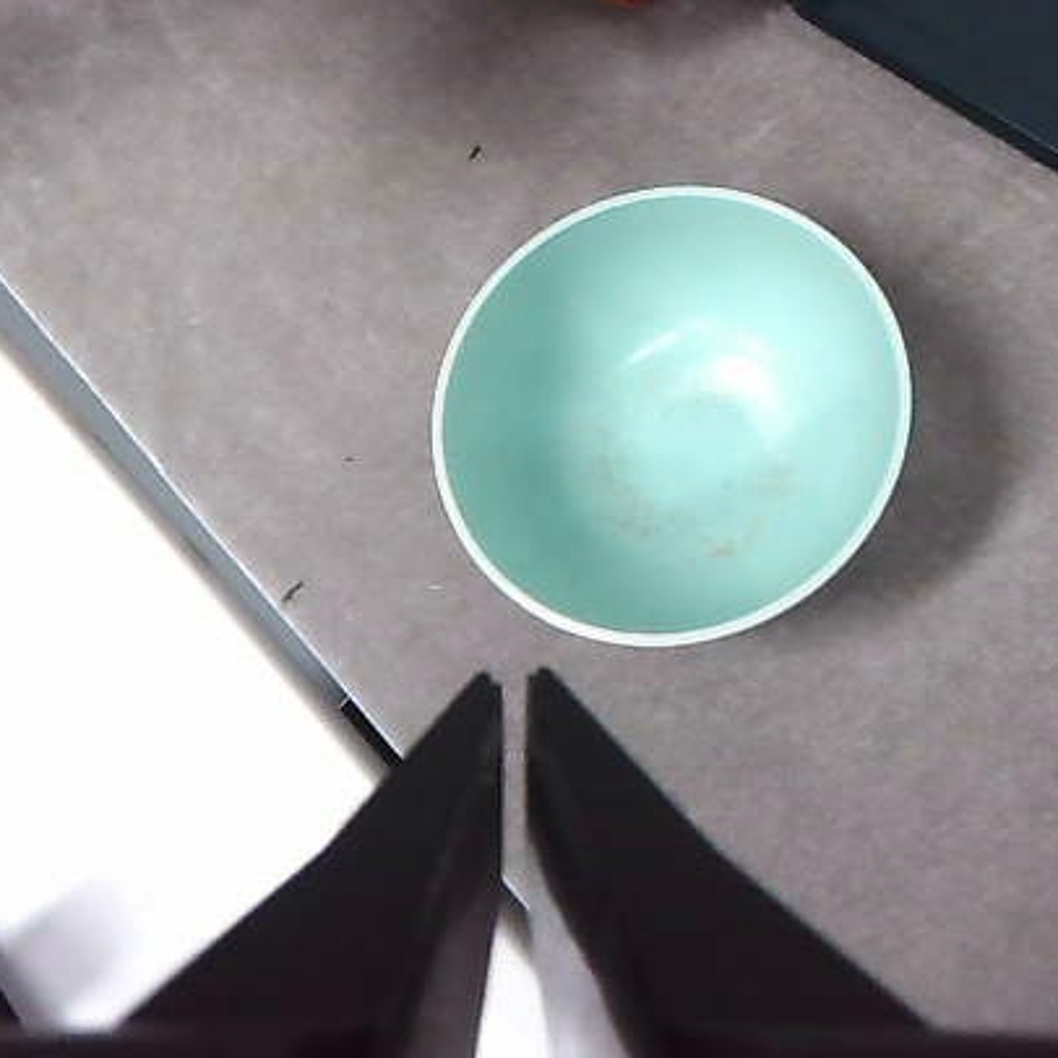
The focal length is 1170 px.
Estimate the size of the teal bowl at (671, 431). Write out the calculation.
Actual size ~ 11.8 cm
Edge pixels: (433, 416), (908, 416)
Size in the image = 908 - 433 = 475 px
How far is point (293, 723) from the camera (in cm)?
35.5
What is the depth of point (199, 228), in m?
0.428
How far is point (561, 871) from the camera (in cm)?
9.2
